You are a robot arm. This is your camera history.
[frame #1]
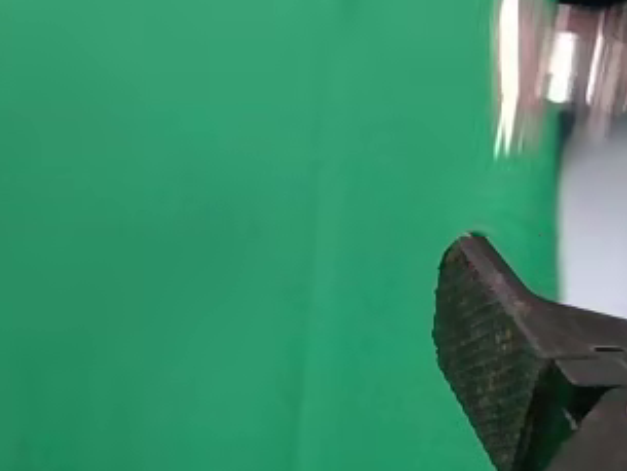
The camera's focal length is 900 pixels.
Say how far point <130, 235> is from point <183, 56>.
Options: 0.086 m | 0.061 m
0.086 m
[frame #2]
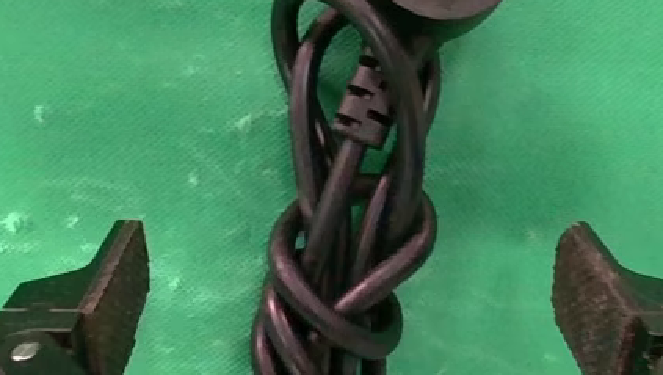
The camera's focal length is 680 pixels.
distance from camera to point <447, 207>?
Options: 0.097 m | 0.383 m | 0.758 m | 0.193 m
0.193 m
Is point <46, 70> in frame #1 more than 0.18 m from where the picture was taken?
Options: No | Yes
Yes
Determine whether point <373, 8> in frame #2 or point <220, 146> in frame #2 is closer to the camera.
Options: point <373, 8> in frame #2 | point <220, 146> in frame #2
point <373, 8> in frame #2
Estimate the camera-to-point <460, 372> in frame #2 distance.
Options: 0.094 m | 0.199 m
0.199 m
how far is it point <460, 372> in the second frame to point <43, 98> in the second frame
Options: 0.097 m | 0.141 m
0.141 m
